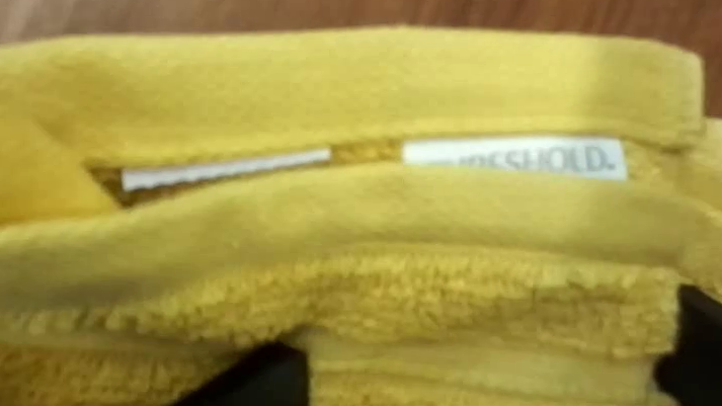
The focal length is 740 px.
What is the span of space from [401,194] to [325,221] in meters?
0.014

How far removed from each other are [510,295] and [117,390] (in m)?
0.070

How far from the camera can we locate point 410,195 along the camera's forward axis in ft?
0.416

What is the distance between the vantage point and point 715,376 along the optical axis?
137mm

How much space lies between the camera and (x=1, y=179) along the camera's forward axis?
116mm

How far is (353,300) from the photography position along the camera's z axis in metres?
0.129

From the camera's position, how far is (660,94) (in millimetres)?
138

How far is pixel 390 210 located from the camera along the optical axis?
12.6cm

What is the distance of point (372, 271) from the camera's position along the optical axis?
0.419 feet

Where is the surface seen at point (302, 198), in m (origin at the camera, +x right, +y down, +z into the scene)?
(-0.010, -0.001, 0.122)

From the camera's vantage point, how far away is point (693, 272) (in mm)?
147

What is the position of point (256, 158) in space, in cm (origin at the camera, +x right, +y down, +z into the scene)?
(-1.8, -0.8, 12.9)

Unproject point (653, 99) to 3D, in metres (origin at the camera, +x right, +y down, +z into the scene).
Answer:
(0.053, -0.019, 0.138)

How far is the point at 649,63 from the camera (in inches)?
5.41

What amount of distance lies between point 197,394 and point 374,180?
1.76 inches

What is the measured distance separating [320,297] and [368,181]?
22mm

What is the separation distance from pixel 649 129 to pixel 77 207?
102 mm
